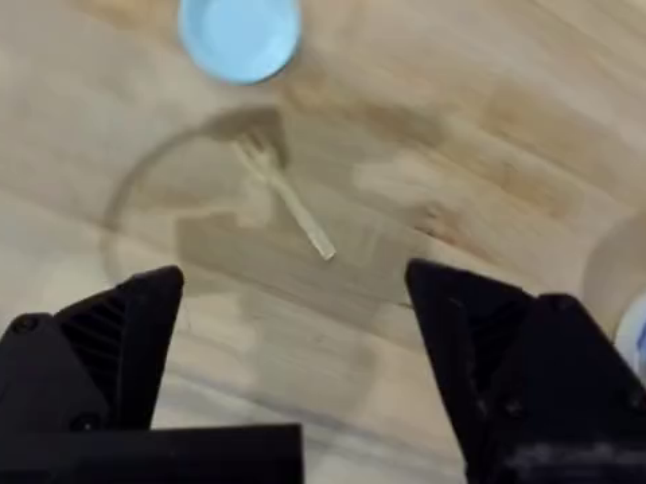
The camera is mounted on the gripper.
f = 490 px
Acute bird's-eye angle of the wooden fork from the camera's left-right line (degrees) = 52
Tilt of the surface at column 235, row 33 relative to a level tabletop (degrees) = 2
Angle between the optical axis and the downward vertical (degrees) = 17
